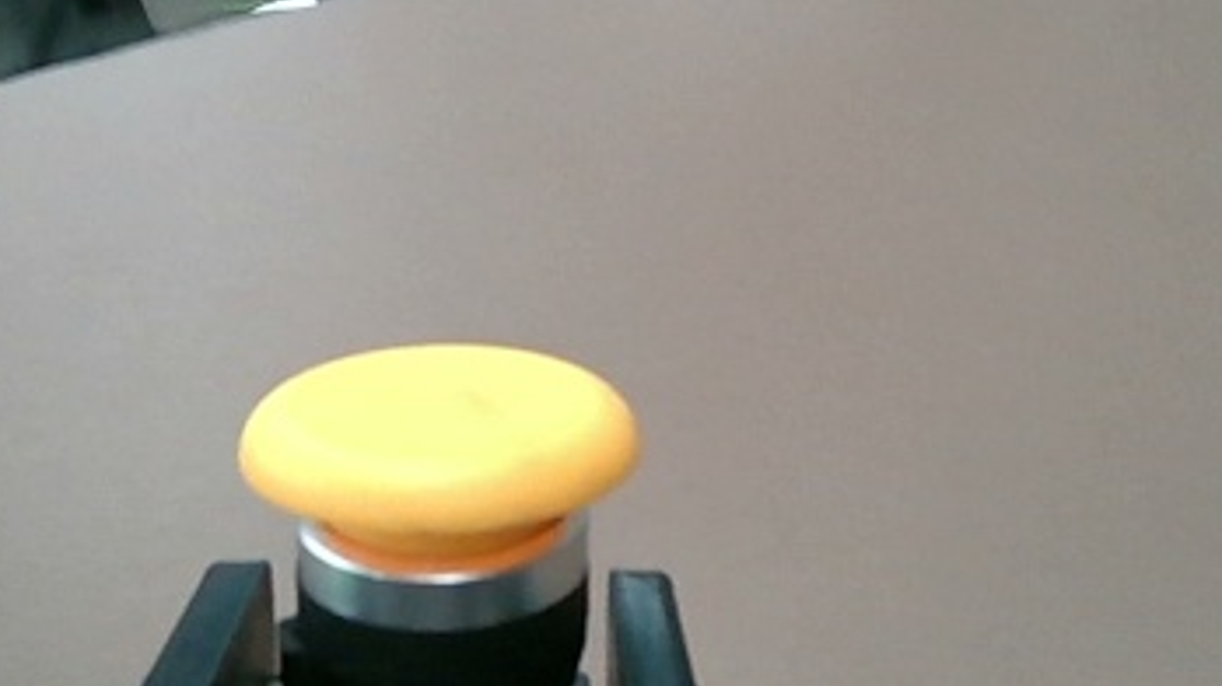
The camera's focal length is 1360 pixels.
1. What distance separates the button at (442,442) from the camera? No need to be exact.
The depth is 0.12 metres.
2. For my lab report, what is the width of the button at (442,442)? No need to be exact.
It measures about 0.04 metres.
